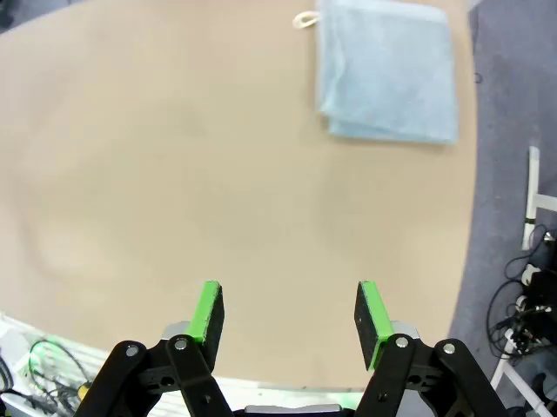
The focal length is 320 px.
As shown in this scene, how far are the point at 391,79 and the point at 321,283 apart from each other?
0.883 ft

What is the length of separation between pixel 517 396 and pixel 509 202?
1.333 meters

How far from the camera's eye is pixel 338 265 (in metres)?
0.394

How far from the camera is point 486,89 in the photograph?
1137 mm

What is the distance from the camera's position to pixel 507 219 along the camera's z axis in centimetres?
121.9

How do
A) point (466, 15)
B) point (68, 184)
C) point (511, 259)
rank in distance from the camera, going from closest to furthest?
1. point (466, 15)
2. point (68, 184)
3. point (511, 259)

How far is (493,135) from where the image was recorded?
1168 millimetres

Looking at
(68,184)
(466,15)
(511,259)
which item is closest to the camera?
(466,15)

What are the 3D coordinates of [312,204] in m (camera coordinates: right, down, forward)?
(0.039, -0.014, 0.385)

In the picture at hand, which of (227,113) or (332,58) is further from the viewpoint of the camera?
(227,113)

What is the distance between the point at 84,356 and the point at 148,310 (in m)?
0.407

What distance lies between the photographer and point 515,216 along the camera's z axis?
1.214m

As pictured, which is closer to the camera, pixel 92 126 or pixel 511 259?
pixel 92 126

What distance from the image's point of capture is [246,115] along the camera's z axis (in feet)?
1.226

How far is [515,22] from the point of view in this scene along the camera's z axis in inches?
41.43

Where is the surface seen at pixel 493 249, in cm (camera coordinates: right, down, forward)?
(100.6, 15.8, 124.6)

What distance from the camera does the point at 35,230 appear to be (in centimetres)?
42.4

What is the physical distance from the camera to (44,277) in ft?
1.432

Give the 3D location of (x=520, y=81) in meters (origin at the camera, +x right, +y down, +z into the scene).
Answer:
(1.175, -0.660, 1.108)

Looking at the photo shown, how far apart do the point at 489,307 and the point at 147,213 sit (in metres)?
1.581

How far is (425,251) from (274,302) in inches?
8.29

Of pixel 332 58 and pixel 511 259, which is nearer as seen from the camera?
pixel 332 58

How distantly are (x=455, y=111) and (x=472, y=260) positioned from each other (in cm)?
119.3
